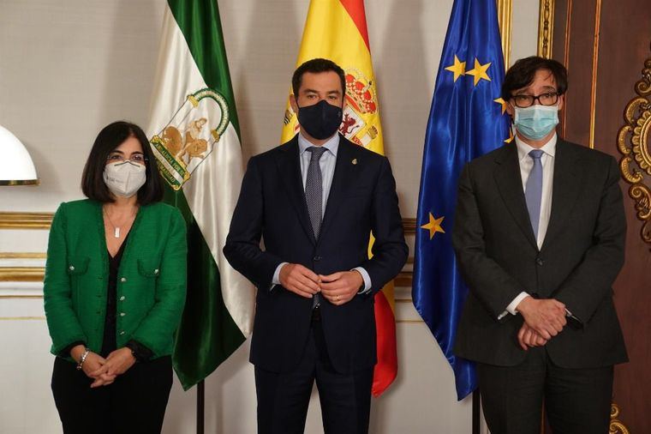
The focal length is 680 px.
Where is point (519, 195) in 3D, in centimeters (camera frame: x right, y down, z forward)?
(63, -7, 220)

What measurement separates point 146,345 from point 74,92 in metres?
1.68

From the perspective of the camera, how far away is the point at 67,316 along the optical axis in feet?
7.04

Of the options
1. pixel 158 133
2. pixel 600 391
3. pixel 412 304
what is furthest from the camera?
pixel 412 304

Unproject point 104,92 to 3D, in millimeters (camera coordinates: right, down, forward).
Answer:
(-1083, -609, 3322)

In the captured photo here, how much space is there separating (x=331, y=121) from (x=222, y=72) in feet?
3.04

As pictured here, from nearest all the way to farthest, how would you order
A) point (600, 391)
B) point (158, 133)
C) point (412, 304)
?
point (600, 391), point (158, 133), point (412, 304)

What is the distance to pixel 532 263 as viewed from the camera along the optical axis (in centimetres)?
214

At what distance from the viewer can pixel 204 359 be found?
9.77ft

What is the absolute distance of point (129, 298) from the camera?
2172 mm

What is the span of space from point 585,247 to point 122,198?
1.54 metres

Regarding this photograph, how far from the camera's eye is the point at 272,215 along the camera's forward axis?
2.28m

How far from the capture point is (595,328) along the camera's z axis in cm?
212

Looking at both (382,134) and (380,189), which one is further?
(382,134)

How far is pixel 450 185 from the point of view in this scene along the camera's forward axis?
2994mm

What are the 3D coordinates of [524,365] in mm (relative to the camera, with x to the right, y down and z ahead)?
(627, 468, 2139)

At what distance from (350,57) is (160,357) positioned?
154 centimetres

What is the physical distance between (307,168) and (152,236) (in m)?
0.57

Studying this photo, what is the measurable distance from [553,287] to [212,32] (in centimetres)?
184

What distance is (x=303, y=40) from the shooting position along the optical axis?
300cm

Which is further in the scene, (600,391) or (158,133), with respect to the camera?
(158,133)

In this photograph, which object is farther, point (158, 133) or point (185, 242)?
point (158, 133)

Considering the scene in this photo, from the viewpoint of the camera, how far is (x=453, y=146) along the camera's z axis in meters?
3.01
